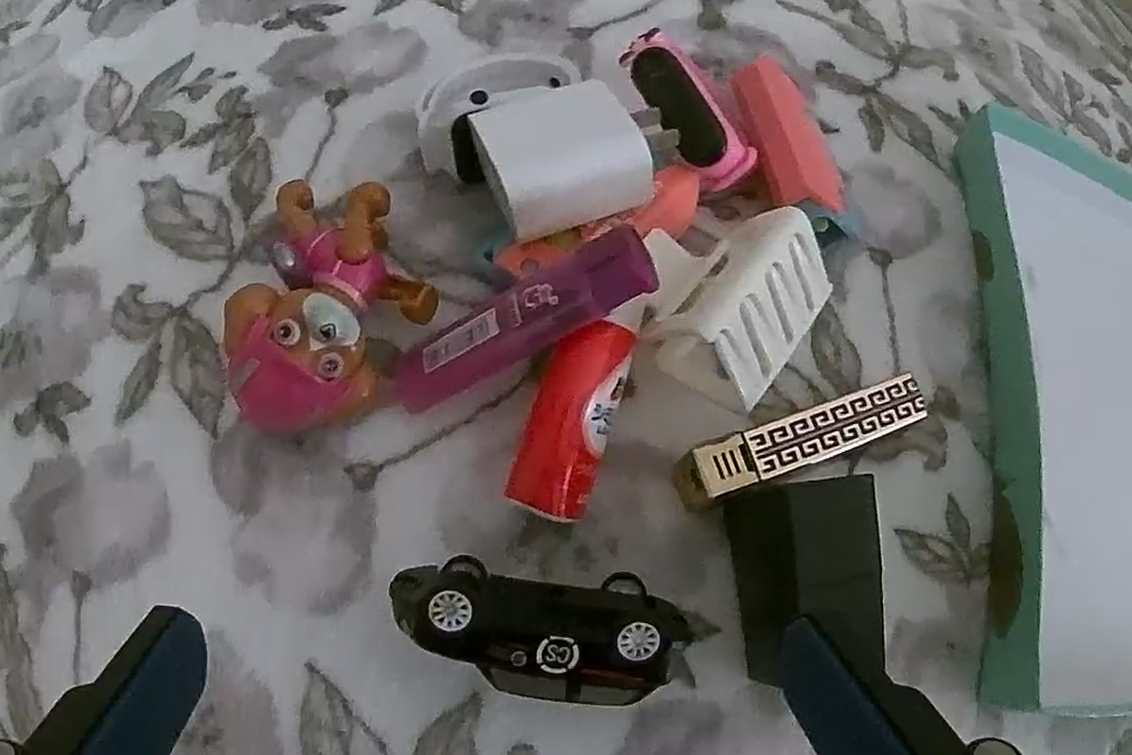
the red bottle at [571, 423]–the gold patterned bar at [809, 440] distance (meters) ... 0.068
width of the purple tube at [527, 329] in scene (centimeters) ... 1.8
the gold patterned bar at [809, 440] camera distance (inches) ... 6.8
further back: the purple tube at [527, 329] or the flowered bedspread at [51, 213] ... flowered bedspread
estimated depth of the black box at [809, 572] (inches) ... 5.6
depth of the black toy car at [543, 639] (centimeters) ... 15.0
